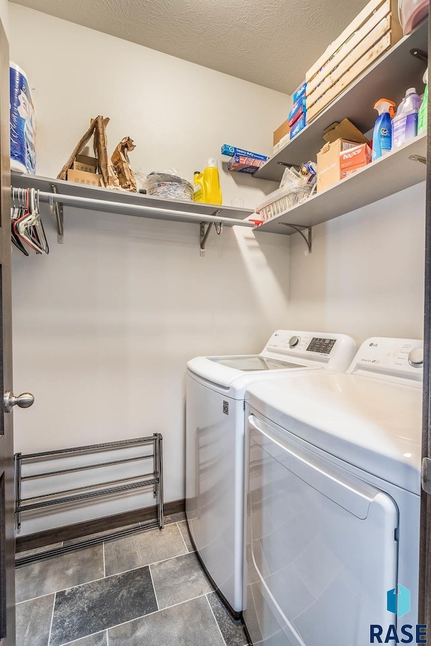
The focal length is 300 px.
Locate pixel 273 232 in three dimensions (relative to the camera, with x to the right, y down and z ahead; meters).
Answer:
(0.41, -0.65, 2.16)

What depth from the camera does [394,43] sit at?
1.05 metres

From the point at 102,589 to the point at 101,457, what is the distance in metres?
0.59

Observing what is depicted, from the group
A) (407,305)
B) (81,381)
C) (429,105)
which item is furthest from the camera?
(81,381)

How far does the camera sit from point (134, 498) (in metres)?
1.81

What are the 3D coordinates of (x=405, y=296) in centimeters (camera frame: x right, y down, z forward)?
(86, -12, 136)

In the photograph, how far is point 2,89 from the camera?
0.83 meters

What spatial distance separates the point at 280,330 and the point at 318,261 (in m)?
0.51

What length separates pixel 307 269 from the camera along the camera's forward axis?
2.04 m

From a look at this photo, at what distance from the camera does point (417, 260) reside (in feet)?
4.27

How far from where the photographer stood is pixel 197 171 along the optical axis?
1.89m

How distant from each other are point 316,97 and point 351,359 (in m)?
1.26

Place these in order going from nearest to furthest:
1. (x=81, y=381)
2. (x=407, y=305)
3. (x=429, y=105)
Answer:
1. (x=429, y=105)
2. (x=407, y=305)
3. (x=81, y=381)

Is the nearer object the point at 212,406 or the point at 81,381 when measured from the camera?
the point at 212,406

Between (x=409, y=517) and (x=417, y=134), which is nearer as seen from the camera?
(x=409, y=517)

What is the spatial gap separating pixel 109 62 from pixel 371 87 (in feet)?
4.75

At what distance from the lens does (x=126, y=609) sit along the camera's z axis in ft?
4.19

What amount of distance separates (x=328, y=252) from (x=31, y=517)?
2.23m

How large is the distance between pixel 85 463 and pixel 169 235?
56.2 inches

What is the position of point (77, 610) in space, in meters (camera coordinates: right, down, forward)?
(-0.59, 1.22, 1.27)

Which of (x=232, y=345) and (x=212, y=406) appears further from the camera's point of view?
(x=232, y=345)

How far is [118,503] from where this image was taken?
1778mm

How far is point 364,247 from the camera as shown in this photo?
5.16 feet
